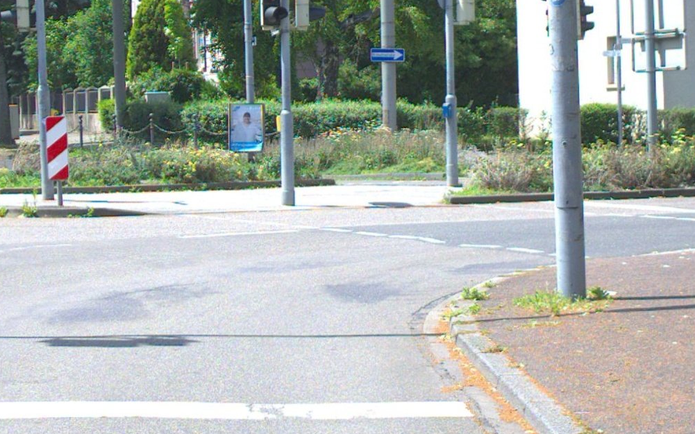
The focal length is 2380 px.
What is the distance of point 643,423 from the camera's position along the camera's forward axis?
396 inches

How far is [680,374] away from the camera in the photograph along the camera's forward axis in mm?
11472

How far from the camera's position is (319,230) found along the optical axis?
960 inches

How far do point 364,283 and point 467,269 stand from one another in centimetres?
147

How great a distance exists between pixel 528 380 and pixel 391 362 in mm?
1480

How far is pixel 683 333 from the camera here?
1320 cm

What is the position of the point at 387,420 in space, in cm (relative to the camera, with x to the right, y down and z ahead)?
(18, 91, 1076)

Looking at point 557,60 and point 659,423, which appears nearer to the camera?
point 659,423

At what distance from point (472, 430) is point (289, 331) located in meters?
4.10

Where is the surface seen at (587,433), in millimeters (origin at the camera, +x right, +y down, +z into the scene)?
(986, 887, 9907)

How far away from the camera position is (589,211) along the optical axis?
2755 cm

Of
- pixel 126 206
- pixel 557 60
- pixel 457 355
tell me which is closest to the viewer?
pixel 457 355

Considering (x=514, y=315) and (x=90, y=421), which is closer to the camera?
(x=90, y=421)

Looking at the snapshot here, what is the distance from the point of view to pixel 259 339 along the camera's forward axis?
13975 mm

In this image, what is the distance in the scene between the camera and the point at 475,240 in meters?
22.6

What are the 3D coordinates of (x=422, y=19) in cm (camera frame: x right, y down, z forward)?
(186, -485, 5889)

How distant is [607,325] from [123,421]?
4.11 metres

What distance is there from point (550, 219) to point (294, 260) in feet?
19.7

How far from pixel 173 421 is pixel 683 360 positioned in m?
2.88

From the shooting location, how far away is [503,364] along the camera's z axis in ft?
40.8

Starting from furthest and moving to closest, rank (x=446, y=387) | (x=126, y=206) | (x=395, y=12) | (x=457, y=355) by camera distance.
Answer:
1. (x=395, y=12)
2. (x=126, y=206)
3. (x=457, y=355)
4. (x=446, y=387)

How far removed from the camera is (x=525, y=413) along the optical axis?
36.0 feet
